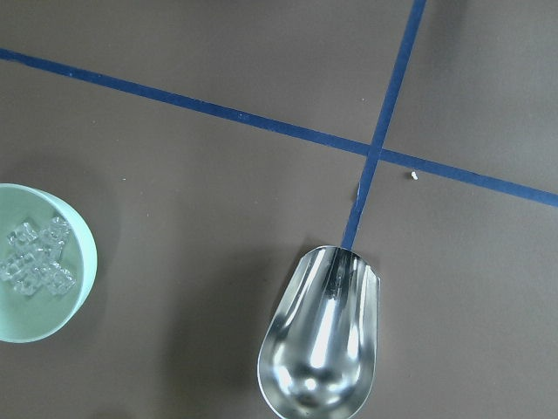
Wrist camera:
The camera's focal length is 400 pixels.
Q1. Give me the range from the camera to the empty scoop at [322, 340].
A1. 34.4cm

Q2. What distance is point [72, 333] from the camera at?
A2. 39.9cm

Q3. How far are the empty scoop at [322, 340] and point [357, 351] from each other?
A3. 3.1cm

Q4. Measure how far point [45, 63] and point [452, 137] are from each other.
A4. 37.7cm

